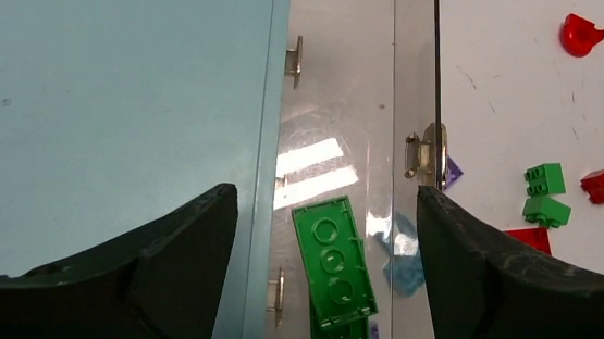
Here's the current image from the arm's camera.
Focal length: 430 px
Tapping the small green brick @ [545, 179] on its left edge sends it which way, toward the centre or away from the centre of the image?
Away from the centre.
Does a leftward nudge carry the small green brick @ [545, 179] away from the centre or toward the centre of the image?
Toward the centre.
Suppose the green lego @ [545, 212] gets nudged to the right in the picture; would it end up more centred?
No.
